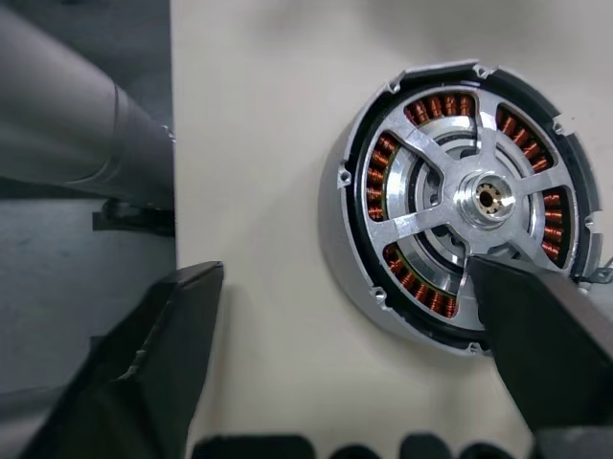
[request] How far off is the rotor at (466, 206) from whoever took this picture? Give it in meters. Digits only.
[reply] 0.095
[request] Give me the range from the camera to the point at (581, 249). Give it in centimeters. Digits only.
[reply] 10.1
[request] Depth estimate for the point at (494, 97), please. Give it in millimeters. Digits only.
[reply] 96
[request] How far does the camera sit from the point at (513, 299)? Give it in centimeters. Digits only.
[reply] 8.1
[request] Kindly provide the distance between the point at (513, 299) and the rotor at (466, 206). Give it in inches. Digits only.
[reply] 1.0
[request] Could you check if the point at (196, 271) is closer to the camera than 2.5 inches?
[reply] no
